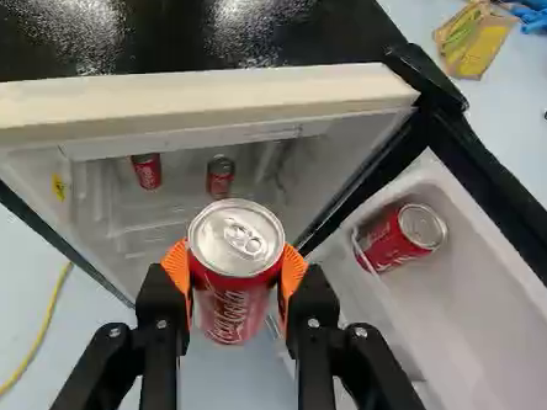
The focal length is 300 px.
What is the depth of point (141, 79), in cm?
26.3
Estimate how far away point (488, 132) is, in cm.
157.7
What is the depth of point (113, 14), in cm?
30.4
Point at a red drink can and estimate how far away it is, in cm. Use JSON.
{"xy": [237, 235], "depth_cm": 17.3}
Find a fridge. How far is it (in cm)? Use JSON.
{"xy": [499, 328], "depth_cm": 30.2}
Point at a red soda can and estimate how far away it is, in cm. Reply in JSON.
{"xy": [409, 232], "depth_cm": 31.6}
